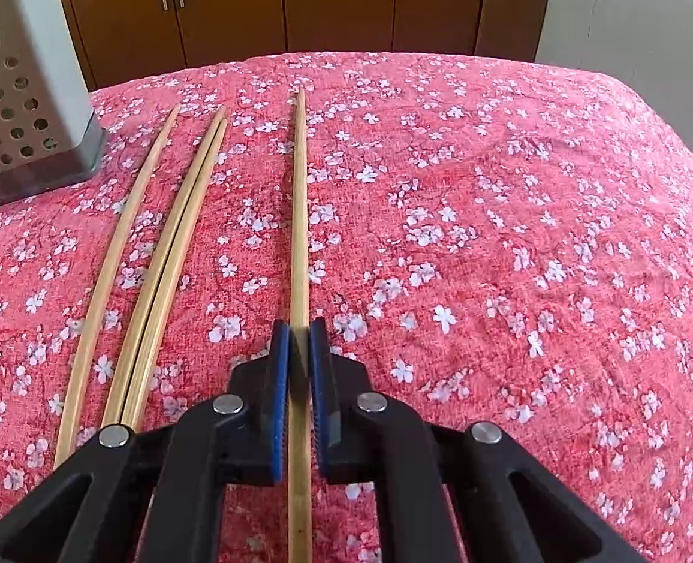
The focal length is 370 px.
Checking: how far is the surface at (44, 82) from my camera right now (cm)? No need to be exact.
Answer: Approx. 12 centimetres.
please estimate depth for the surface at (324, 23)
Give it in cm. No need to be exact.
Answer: Approx. 112 centimetres.
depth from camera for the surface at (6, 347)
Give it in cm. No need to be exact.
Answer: Approx. 11 centimetres.
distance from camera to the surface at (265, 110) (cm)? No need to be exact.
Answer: Approx. 22 centimetres.
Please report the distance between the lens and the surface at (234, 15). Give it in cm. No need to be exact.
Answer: Approx. 100 centimetres.
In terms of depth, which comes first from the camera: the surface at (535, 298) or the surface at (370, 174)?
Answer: The surface at (535, 298).
